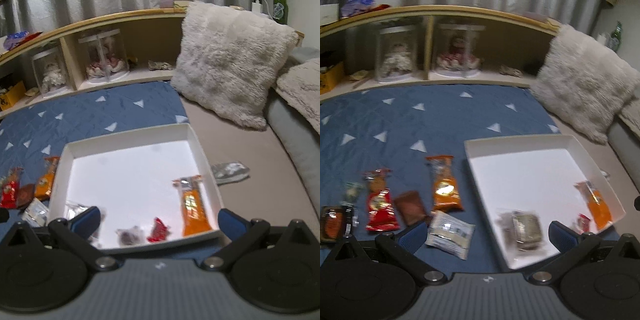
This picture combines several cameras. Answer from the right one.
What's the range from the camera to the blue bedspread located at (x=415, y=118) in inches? 19.1 inches.
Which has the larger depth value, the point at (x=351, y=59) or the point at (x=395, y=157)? The point at (x=351, y=59).
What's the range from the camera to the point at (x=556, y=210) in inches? 14.6 inches.
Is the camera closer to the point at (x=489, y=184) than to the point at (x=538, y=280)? No.
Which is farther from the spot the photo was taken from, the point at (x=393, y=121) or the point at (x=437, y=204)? The point at (x=393, y=121).
